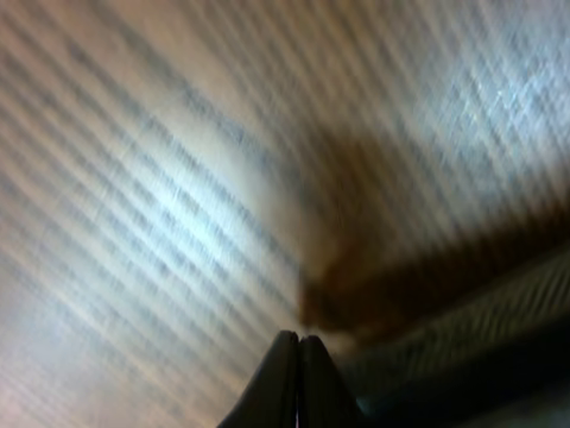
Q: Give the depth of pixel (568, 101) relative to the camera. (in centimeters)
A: 7.0
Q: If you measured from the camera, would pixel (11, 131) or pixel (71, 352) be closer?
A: pixel (11, 131)
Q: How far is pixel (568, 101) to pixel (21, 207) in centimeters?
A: 12.4
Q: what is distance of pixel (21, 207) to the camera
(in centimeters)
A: 9.9
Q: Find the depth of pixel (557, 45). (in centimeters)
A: 6.7
